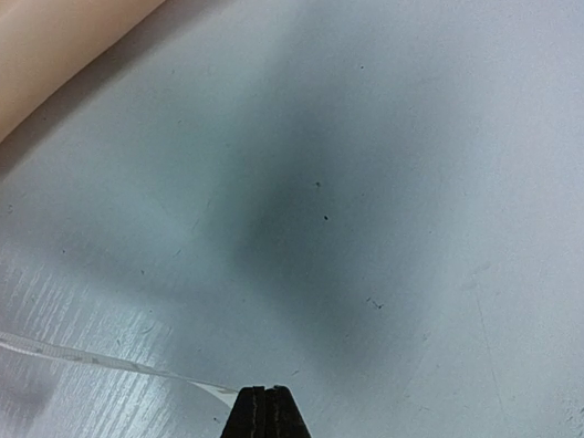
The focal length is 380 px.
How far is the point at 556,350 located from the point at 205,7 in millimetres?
247

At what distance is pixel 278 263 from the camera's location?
143 mm

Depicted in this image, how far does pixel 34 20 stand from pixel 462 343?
20.1 cm

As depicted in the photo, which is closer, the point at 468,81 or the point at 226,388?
the point at 226,388

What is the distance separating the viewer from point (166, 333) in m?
0.132

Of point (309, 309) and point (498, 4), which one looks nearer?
point (309, 309)

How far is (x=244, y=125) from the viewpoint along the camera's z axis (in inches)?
5.72

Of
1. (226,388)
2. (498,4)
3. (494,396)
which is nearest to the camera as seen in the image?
(226,388)

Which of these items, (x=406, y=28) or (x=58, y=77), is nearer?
(x=58, y=77)

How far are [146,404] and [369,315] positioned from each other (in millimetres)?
95

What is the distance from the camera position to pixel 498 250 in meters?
0.162

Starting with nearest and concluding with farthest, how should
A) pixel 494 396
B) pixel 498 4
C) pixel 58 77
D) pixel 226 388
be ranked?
pixel 58 77
pixel 226 388
pixel 494 396
pixel 498 4

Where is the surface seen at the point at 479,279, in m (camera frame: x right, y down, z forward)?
(0.086, 0.028, 0.159)

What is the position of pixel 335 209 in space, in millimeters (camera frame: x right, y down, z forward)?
(17, -4, 149)

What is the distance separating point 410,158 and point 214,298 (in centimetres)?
9.9

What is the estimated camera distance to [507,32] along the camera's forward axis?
0.589 feet

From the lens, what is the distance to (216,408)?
0.079 meters

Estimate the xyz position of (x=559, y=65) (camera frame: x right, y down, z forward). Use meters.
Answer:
(0.170, -0.094, 0.186)

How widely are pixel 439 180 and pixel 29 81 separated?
163 mm

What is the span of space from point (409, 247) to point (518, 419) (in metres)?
0.118

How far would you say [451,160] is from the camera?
162mm

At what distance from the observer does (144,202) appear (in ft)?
0.444

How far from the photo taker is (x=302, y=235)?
0.145 m
